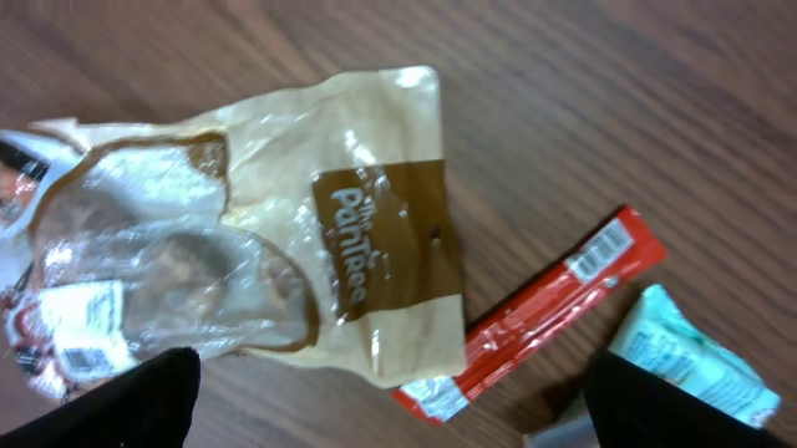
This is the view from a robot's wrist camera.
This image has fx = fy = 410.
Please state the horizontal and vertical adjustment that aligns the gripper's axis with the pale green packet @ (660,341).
right: 12.4 centimetres and down: 5.7 centimetres
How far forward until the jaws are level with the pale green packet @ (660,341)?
around 7.7 centimetres
